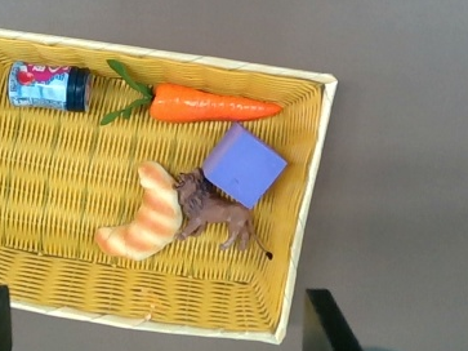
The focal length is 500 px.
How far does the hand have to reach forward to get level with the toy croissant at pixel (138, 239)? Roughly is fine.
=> approx. 15 inches
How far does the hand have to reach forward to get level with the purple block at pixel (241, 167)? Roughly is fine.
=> approx. 13 inches
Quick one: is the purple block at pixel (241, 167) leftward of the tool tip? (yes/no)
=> no
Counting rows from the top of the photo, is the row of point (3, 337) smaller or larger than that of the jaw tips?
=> larger
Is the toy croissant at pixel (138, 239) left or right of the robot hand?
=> left
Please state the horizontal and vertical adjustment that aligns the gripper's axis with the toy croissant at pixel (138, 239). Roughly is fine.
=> left 2 inches, down 5 inches
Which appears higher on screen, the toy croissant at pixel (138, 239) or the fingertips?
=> the toy croissant at pixel (138, 239)
